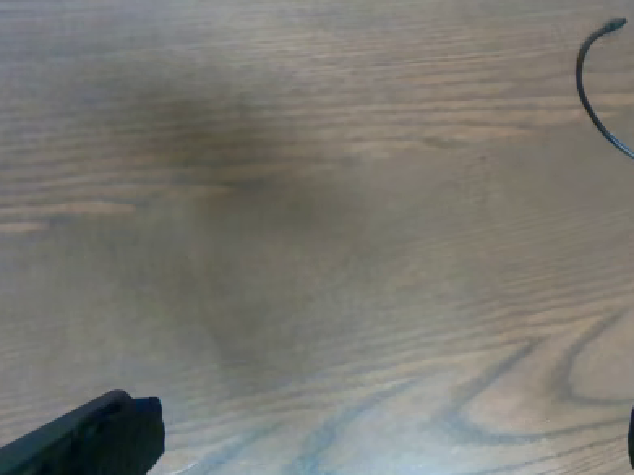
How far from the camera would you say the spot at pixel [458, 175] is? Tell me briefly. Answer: Roughly 44.9 cm from the viewpoint.
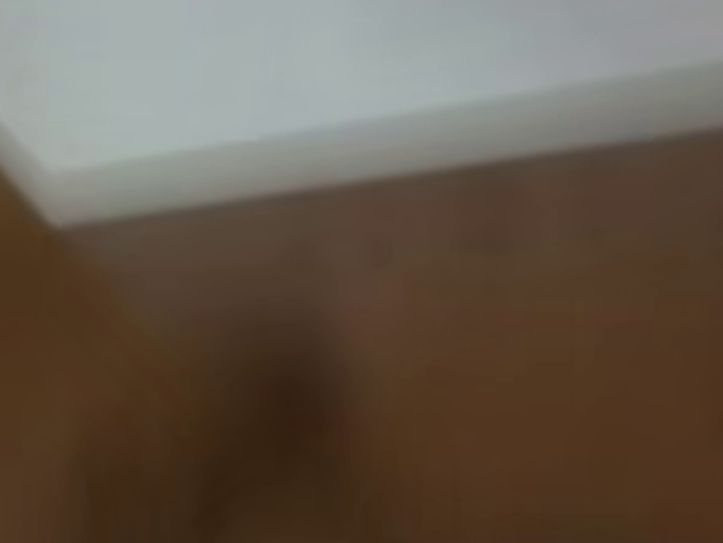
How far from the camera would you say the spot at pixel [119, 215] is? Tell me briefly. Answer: Roughly 99.0 cm from the viewpoint.
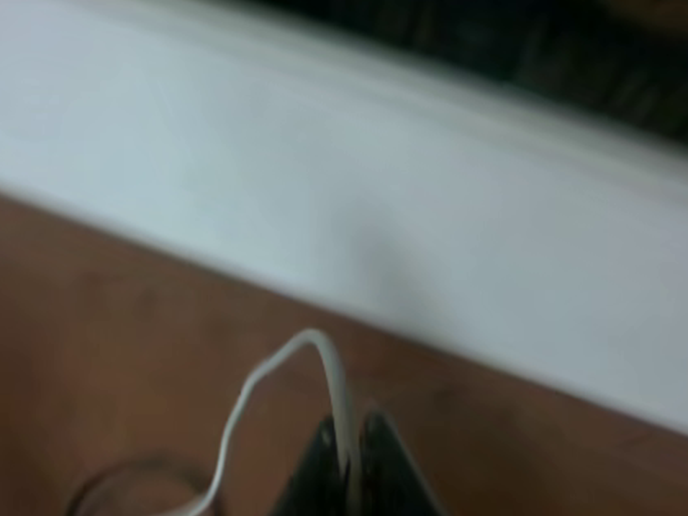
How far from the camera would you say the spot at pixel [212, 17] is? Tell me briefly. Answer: Roughly 57.8 cm from the viewpoint.
